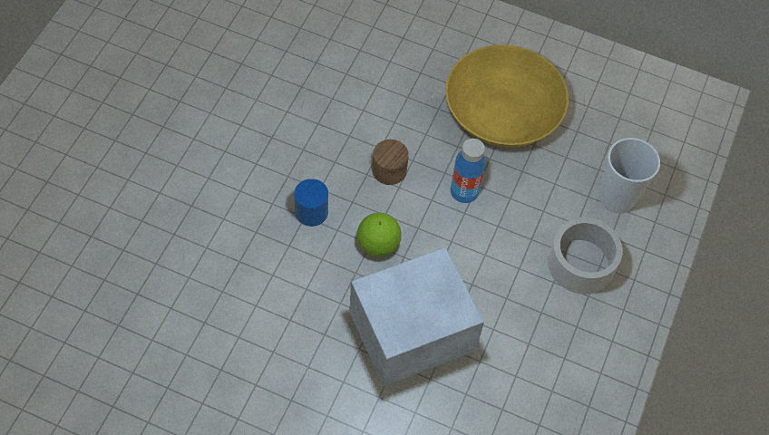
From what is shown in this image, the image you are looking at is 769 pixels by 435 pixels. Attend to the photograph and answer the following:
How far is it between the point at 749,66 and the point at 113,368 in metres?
2.044

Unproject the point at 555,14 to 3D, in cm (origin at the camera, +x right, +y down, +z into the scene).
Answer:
(45.1, -53.7, 300.0)

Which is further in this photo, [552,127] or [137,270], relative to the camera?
[552,127]

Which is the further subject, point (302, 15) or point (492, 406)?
point (302, 15)

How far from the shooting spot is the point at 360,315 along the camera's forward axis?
146.3 cm

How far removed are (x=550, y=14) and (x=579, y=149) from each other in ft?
4.590

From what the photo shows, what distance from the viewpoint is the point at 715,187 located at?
1654 millimetres

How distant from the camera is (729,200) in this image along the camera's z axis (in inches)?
107.64

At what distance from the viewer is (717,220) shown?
106.48 inches

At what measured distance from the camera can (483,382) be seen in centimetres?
148.5

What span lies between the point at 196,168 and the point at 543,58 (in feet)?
1.758

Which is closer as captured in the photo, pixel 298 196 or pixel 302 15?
pixel 298 196

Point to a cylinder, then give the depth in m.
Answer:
(311, 202), 1.551 m

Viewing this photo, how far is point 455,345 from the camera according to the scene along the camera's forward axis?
1457 millimetres

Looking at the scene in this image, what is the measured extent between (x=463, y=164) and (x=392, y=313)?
0.247 meters

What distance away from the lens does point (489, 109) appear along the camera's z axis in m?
1.700

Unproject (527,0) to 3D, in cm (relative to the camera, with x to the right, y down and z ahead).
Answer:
(37.9, -57.6, 301.9)

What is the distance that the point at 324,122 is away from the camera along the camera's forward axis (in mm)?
1679
